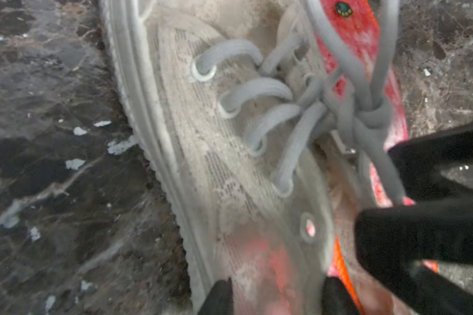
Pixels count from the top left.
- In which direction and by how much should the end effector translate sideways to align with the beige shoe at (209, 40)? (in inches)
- Left 1.0 in.
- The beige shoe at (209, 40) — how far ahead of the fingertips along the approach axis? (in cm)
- 7.1 cm.
